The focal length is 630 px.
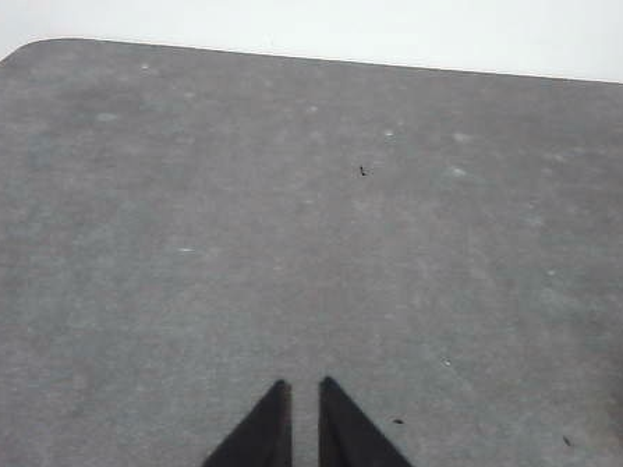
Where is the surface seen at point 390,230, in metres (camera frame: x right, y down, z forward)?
(0.052, -0.002, 0.411)

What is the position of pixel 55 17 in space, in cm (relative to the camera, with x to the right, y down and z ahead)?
(-27.5, -23.2, 68.4)

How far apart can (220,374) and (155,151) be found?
24.4cm

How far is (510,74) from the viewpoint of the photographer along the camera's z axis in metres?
0.726

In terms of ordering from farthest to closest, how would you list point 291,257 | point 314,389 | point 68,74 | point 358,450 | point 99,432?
point 68,74 → point 291,257 → point 314,389 → point 99,432 → point 358,450

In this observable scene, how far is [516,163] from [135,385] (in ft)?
1.193

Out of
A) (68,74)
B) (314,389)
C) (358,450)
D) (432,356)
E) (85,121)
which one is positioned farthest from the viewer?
(68,74)

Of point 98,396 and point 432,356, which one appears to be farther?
point 432,356

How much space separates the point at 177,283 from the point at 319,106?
0.986 feet

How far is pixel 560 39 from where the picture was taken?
707 mm

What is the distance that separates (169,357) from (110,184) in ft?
0.582

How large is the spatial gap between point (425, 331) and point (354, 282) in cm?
5.2

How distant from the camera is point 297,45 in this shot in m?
0.706

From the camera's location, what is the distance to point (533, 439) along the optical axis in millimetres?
272

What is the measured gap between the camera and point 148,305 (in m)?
0.325

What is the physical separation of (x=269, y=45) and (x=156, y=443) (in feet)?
1.770

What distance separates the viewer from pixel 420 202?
1.467 ft

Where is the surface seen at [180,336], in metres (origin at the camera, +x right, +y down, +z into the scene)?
(-0.064, 0.051, 0.308)

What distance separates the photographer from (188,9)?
683 mm

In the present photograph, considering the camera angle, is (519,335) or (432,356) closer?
(432,356)

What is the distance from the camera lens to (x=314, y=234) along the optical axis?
39.8 centimetres

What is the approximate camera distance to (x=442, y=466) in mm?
256

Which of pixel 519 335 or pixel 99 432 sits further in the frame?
pixel 519 335
